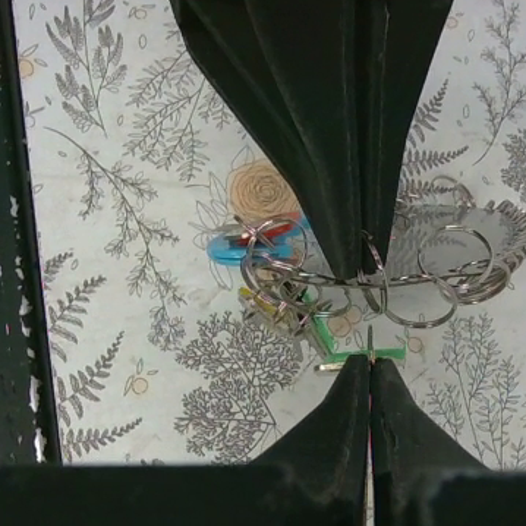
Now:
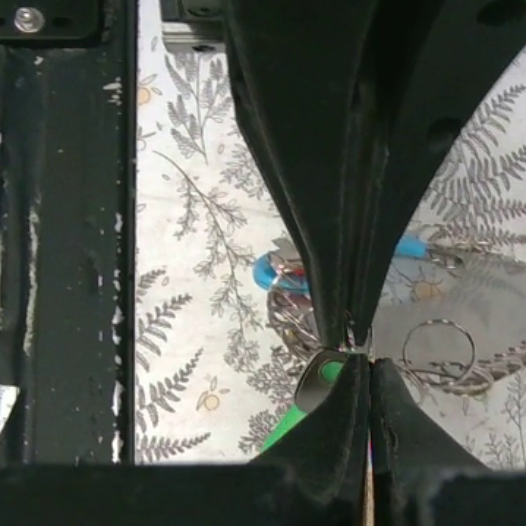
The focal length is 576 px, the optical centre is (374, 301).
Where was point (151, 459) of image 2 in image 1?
[80, 453]
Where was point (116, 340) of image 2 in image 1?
[26, 332]
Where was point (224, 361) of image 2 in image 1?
[149, 341]
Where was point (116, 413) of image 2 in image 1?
[35, 410]
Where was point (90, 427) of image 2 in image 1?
[6, 428]
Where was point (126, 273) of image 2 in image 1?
[29, 260]
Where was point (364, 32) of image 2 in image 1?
moved
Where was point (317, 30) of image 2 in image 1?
moved
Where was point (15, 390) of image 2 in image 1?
out of view
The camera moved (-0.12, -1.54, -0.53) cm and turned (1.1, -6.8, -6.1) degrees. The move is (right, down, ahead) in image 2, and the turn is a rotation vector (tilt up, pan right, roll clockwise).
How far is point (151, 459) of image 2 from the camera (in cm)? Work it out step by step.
Match in image 1: (80, 453)
Lens distortion: small
Corrected for the turn = (80, 453) rotated by (-1.1, 6.8, 6.1) degrees = (146, 429)
Shift in y = 429 − 459 = -30 px
Pixels from centre = 429 − 301 = 128 px
Depth = (focal length × move down − pixels from centre × move ahead) / shift = (576 × (-1.54) − 128 × (-0.53)) / (-30) = (-887.04 − (-67.84)) / (-30) = -819.2 / (-30) = 27.3 cm
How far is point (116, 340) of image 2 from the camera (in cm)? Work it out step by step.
Match in image 1: (26, 332)
Lens distortion: small
Corrected for the turn = (26, 332) rotated by (-1.1, 6.8, 6.1) degrees = (111, 309)
Shift in y = 309 − 340 = -31 px
Pixels from centre = 309 − 301 = 8 px
Depth = (focal length × move down − pixels from centre × move ahead) / shift = (576 × (-1.54) − 8 × (-0.53)) / (-31) = (-887.04 − (-4.24)) / (-31) = -882.8 / (-31) = 28.5 cm
